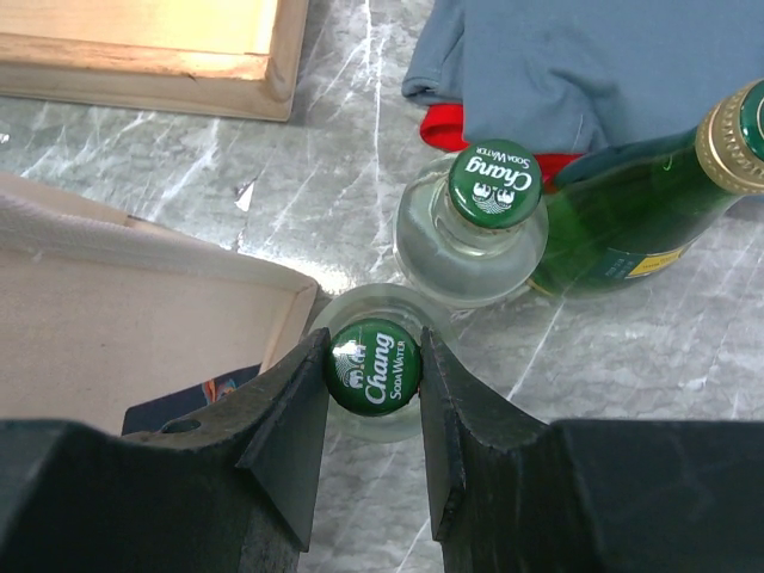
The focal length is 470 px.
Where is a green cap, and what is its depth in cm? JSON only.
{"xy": [375, 361], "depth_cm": 13.1}
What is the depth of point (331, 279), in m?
0.303
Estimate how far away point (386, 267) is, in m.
0.302
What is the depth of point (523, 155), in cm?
13.1
